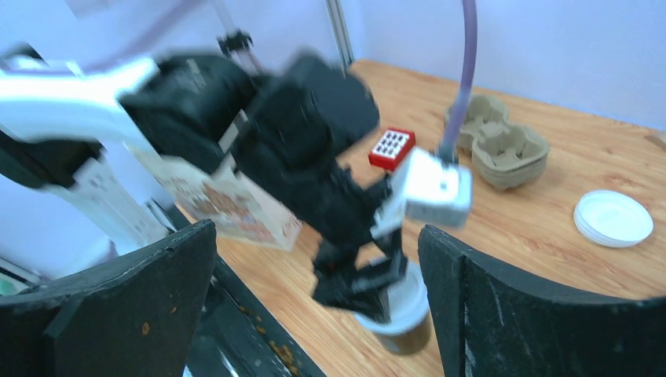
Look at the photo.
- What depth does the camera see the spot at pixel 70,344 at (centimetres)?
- 6.6 centimetres
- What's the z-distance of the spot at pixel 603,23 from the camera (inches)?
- 22.4 inches
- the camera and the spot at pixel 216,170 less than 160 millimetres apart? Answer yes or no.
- no
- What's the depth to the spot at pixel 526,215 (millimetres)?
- 568 millimetres
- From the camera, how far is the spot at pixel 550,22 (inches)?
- 24.6 inches
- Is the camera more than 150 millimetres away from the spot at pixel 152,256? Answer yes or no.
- no
